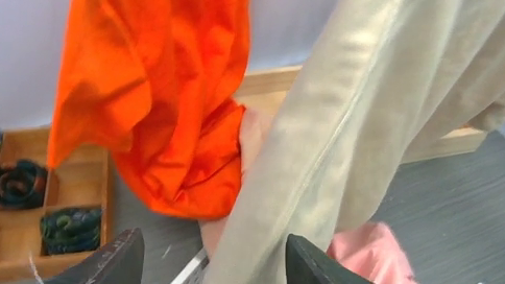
Relative to my fingertips, how far to the side is the pink fabric located at <368, 250> in cm?
Best guess: 14.7 cm right.
How close are the fingertips to the beige fabric located at <433, 45>, distance-wise in cm?
It's 12.9 cm.
Along the gripper's pointing direction, would the pink fabric located at <368, 250> lie beyond a 22 cm advance?
no
